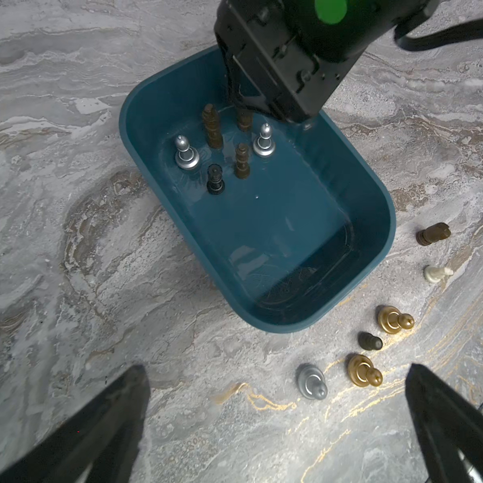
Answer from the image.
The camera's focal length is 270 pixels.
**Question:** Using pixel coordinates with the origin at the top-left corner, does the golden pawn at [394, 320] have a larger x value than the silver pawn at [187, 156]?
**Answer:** Yes.

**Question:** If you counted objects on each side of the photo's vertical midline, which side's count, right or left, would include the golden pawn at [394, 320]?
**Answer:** Right.

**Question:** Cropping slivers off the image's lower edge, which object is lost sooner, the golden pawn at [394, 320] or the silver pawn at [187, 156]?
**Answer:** The golden pawn.

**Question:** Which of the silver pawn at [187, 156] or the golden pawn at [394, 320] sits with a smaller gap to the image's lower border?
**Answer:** The golden pawn.

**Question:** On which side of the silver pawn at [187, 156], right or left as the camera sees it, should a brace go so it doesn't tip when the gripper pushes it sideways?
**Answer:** Left.

